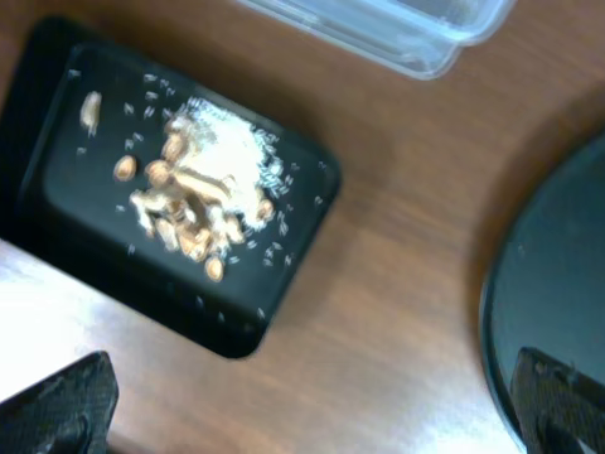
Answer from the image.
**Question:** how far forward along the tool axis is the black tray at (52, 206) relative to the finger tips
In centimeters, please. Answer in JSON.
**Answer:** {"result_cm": 26.9}

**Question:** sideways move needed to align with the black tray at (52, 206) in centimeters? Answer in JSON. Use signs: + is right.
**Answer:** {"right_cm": -24.2}

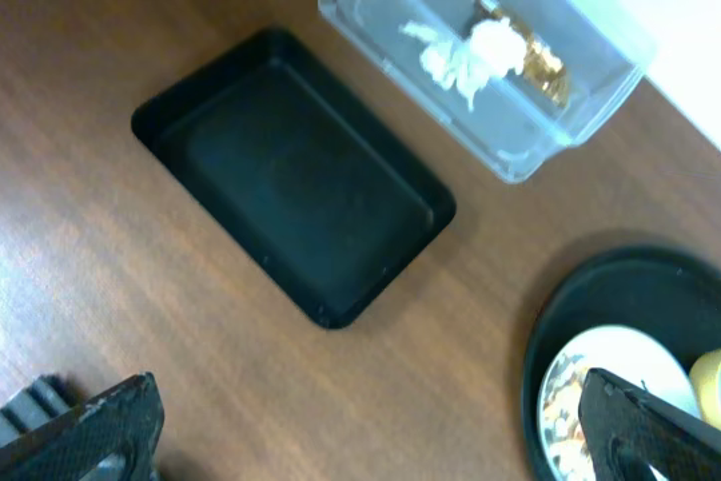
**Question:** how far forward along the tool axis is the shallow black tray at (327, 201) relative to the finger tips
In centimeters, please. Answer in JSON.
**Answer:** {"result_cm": 34.0}

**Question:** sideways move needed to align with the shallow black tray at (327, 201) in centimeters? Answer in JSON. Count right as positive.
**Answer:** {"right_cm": -4.8}

